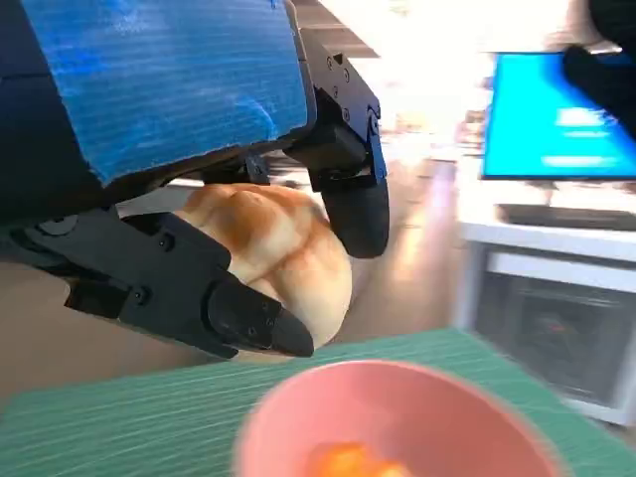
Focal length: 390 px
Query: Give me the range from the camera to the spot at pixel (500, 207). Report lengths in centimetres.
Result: The camera is 113.8 cm from the spot at pixel (500, 207).
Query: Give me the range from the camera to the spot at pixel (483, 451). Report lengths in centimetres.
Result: The camera is 26.6 cm from the spot at pixel (483, 451).
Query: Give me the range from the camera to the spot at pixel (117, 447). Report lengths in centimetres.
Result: The camera is 33.7 cm from the spot at pixel (117, 447).
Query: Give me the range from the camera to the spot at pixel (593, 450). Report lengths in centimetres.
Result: The camera is 37.2 cm from the spot at pixel (593, 450).
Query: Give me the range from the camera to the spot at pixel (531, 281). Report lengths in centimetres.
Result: The camera is 105.2 cm from the spot at pixel (531, 281).
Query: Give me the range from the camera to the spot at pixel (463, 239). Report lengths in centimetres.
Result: The camera is 106.8 cm from the spot at pixel (463, 239).
